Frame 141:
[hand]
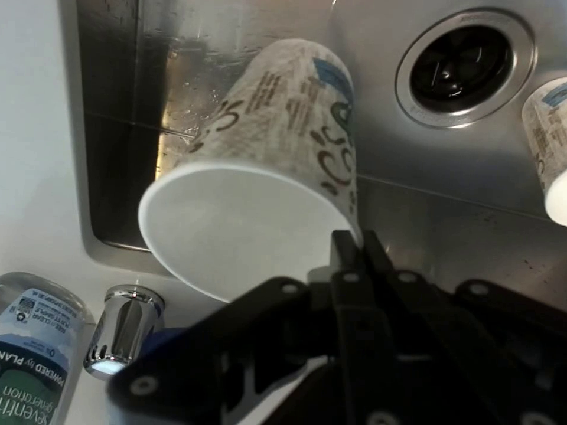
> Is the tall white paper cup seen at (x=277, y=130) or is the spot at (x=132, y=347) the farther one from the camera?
The more distant is the spot at (x=132, y=347).
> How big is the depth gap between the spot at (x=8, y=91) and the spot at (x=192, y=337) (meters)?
It's 0.112 meters deeper.
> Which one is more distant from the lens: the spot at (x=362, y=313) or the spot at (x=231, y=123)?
The spot at (x=231, y=123), by depth.
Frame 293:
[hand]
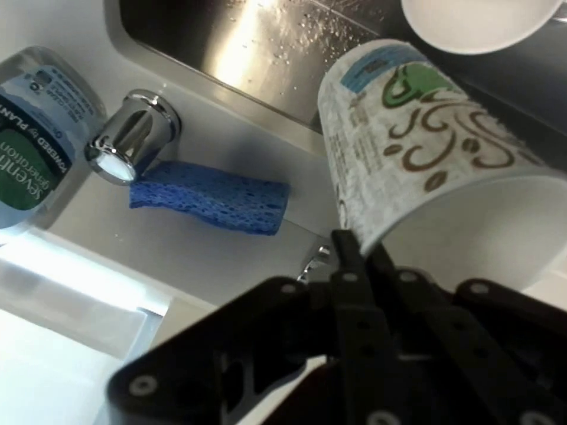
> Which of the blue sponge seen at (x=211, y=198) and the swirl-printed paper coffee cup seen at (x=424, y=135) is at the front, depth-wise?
It looks like the swirl-printed paper coffee cup is nearer.
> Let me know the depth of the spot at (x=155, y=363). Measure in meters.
About 0.090 meters.
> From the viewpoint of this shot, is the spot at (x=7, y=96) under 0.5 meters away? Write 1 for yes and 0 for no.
1
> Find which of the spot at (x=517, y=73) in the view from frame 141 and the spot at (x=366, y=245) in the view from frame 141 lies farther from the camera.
My answer is the spot at (x=517, y=73) in the view from frame 141.
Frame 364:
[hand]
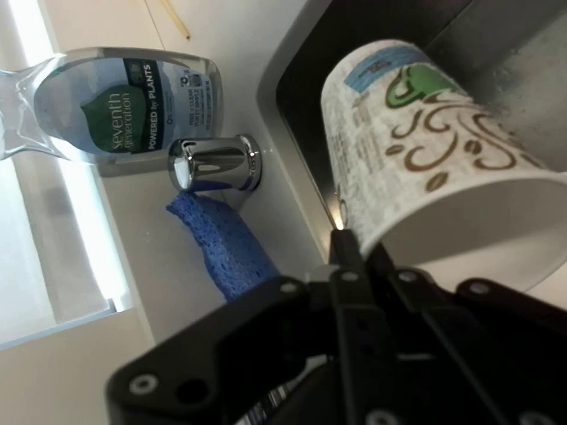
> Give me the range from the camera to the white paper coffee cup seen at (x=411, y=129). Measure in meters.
Maybe 0.153 meters.
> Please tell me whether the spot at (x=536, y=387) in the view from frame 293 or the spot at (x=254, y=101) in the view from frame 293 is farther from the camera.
The more distant is the spot at (x=254, y=101) in the view from frame 293.
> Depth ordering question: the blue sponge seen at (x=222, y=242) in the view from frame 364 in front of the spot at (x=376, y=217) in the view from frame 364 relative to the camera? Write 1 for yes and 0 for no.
0
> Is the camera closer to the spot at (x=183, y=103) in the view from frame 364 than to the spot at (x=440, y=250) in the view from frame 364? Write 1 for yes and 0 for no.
0
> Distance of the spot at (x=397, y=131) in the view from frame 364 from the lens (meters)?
About 0.156 meters from the camera.
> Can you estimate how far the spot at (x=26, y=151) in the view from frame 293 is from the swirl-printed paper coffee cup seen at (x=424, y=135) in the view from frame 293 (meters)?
Around 0.263 meters.
